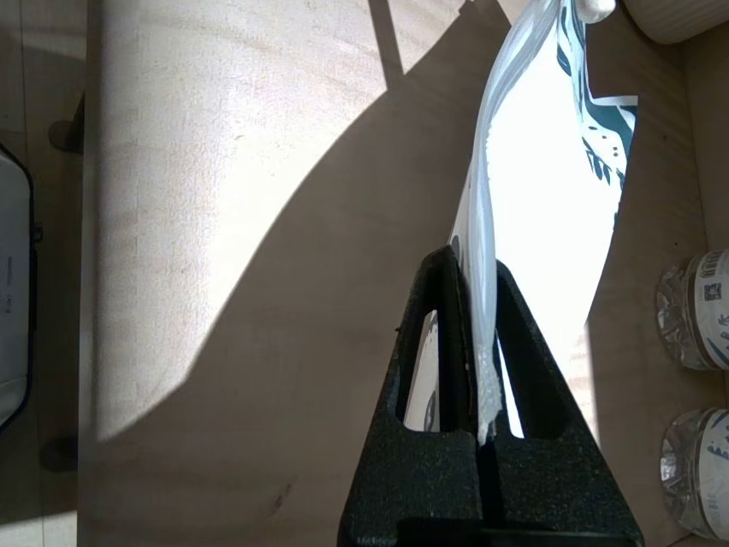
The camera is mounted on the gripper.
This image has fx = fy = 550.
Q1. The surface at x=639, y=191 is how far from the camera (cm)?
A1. 31.7 centimetres

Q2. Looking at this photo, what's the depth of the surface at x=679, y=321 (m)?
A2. 0.292 metres

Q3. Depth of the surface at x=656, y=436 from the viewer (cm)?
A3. 28.9 centimetres

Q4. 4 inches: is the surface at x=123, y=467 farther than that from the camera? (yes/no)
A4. Yes

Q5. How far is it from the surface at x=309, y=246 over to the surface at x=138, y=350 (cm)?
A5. 6.1 centimetres

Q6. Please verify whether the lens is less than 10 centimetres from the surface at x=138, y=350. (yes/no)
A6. No

